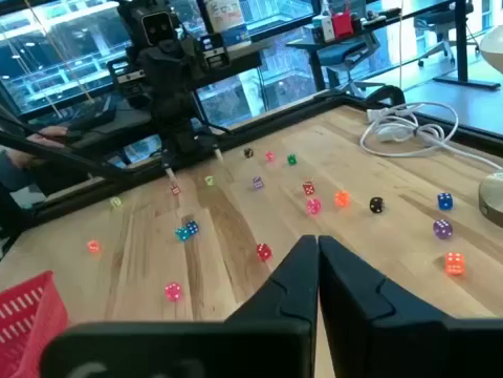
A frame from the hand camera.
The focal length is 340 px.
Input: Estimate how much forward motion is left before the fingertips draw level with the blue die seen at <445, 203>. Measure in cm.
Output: It's 24.6cm.
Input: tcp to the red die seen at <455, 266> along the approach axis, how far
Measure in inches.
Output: About 6.3in, forward only.
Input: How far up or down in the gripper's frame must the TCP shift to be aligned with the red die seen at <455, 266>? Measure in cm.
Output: The TCP, moving up or down in the gripper's frame to center on the red die seen at <455, 266>, needs to go 11.3cm down.
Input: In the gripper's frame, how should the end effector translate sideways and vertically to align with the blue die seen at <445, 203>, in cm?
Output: The sideways and vertical offset from the gripper's axis to the blue die seen at <445, 203> is 16.0cm right and 9.0cm down.
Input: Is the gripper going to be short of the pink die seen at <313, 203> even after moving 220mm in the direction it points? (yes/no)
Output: Yes.
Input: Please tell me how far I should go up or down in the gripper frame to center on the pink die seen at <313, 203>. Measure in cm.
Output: The TCP, moving up or down in the gripper frame to center on the pink die seen at <313, 203>, needs to go 12.0cm down.
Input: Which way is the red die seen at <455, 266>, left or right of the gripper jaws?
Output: Right!
